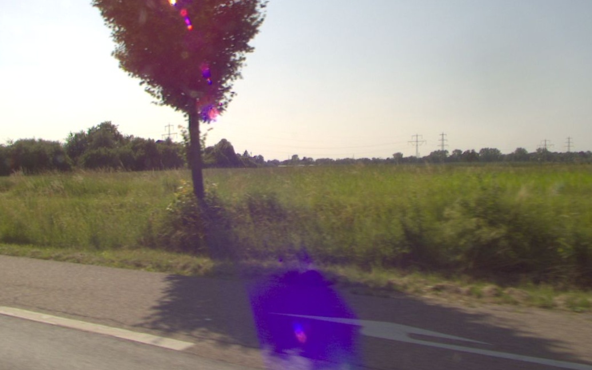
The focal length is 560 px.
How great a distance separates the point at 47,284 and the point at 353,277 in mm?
4767

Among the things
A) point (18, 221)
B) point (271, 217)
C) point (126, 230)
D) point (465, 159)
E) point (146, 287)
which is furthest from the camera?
point (465, 159)

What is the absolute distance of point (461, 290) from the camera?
831cm

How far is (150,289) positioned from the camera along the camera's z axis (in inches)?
314

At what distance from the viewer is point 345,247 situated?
35.1ft

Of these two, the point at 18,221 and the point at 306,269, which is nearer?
the point at 306,269

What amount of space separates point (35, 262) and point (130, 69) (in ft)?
14.7

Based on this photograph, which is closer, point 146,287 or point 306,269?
point 146,287

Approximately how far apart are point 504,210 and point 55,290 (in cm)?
770

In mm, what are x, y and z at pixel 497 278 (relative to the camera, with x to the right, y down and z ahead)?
(3233, 1465, 9433)

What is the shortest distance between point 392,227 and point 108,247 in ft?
21.3

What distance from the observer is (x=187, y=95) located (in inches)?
478

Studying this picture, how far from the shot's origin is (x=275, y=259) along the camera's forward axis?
10950 millimetres

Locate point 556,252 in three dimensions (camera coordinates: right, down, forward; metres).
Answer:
(4.24, 1.07, 9.61)

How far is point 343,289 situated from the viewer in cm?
857

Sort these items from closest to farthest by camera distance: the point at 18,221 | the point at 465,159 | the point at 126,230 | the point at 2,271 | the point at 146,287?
1. the point at 146,287
2. the point at 2,271
3. the point at 126,230
4. the point at 18,221
5. the point at 465,159

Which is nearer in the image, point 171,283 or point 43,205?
point 171,283

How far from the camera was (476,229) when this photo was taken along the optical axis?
32.7 feet

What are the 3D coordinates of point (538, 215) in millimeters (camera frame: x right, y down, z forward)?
(4196, 512, 10212)

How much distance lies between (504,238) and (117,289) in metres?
6.44

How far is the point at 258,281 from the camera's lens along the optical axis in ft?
30.0

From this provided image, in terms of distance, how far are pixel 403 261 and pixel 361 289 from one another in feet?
6.64

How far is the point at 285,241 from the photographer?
1135 centimetres
